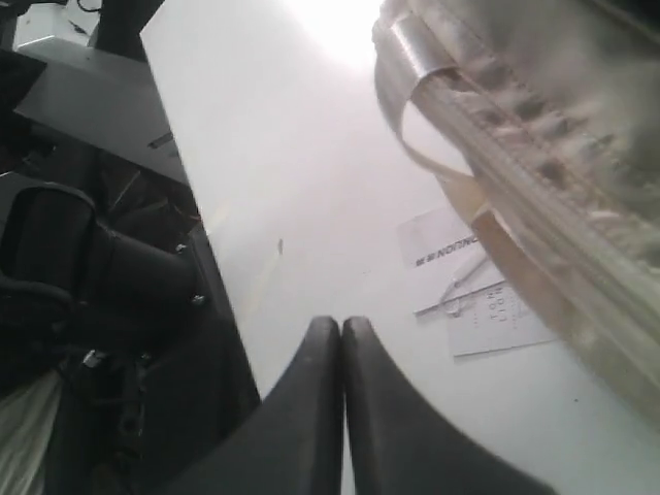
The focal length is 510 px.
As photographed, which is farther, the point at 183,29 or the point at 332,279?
the point at 183,29

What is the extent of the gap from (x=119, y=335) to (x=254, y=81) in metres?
0.285

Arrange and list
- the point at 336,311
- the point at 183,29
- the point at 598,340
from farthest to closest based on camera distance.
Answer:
the point at 183,29
the point at 336,311
the point at 598,340

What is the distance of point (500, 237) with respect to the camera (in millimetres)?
289

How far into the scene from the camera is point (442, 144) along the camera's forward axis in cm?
35.3

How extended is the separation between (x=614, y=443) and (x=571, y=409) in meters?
0.021

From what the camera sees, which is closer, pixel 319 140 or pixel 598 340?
pixel 598 340

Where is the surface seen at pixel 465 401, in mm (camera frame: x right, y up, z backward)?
(72, -93, -270)

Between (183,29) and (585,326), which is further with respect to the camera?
(183,29)

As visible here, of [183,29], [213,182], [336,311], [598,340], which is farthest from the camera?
[183,29]

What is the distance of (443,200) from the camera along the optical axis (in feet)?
1.095

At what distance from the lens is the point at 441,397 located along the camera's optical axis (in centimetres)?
28.0

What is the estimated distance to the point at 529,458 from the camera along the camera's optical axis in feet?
0.793

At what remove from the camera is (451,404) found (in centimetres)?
27.5

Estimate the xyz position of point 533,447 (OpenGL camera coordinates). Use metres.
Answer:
(0.097, -0.104, -0.243)

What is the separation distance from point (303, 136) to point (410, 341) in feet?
0.723

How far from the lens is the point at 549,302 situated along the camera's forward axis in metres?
0.261

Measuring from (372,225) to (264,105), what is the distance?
213mm

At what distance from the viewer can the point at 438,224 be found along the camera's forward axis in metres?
0.329

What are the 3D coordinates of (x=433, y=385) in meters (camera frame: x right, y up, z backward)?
(0.058, -0.089, -0.285)

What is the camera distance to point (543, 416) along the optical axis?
0.808 feet

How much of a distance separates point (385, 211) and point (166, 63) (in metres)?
0.472

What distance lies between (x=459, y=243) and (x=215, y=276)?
0.228m
